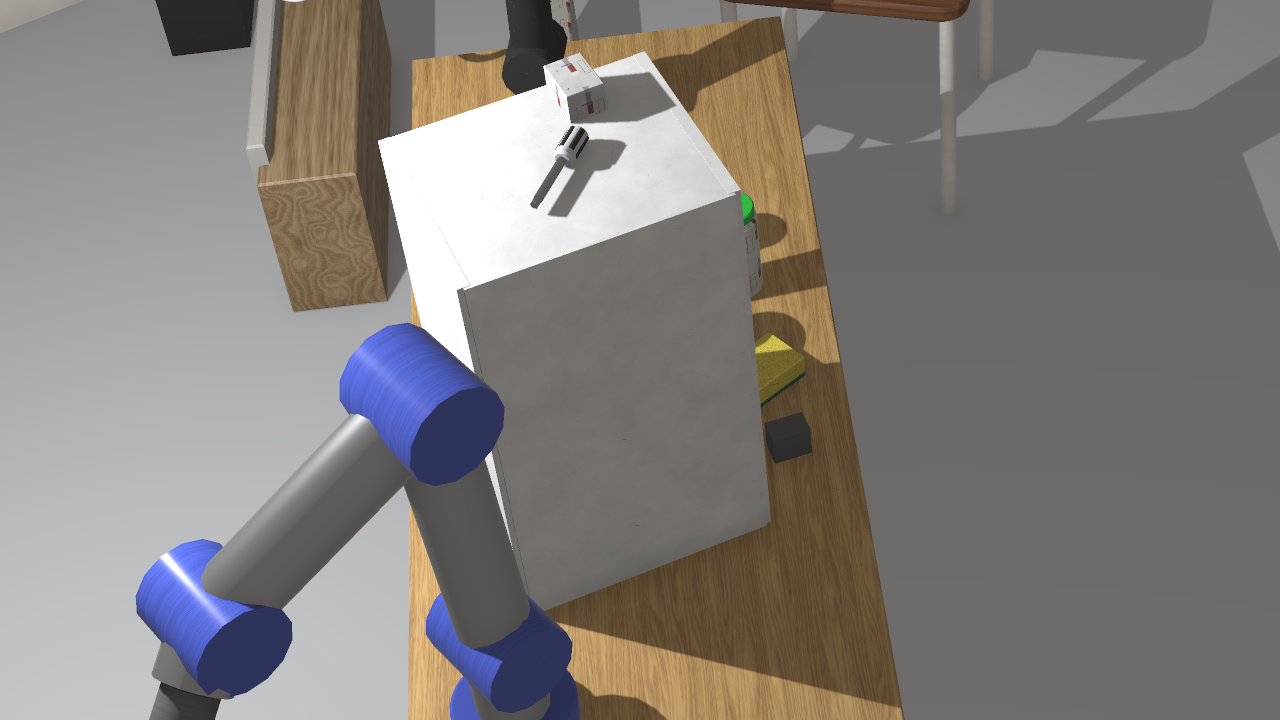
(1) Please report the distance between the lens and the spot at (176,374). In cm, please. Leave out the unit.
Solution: 408
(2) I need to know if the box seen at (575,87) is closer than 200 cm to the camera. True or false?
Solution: False
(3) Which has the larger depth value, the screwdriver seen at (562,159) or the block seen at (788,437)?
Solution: block
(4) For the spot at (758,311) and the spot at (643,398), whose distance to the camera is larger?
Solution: spot at (758,311)
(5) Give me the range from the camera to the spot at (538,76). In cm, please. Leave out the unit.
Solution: 310
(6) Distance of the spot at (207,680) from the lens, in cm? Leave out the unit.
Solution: 224
